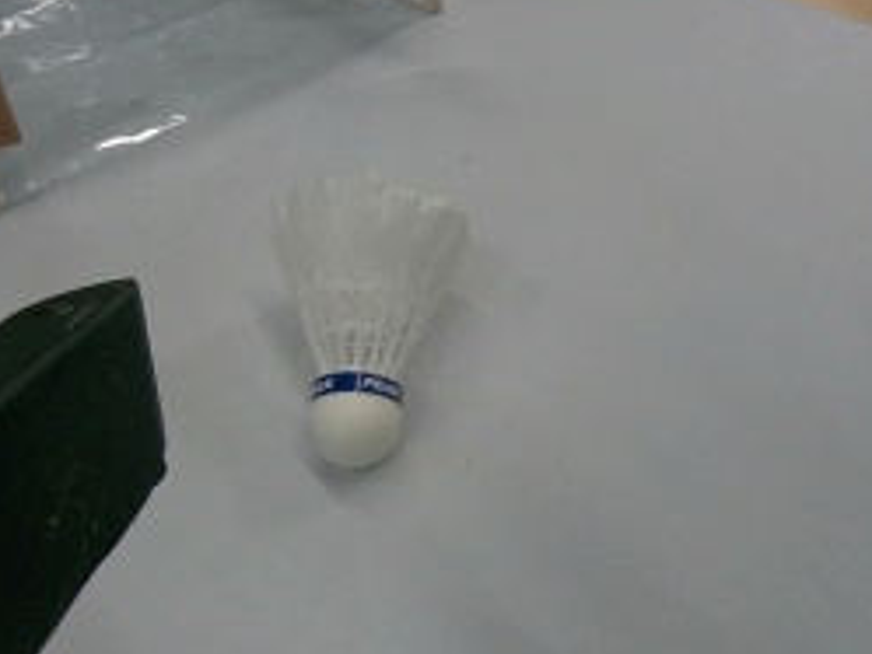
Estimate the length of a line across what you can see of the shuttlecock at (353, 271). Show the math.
True size ≈ 6.9 cm
Endpoints: (310, 406), (384, 180)
Apparent size = sqrt((384 - 310)^2 + (406 - 180)^2) = 238 px
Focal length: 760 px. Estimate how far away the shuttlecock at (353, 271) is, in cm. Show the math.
Distance = focal length * true size / apparent size = 760 * 6.9 / 238 = 22.0 cm
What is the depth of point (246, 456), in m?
0.227
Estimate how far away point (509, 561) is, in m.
0.199
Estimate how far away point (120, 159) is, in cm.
33.7
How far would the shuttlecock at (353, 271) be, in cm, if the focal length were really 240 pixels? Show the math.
Distance = focal length * true size / apparent size = 240 * 6.9 / 238 = 7.0 cm
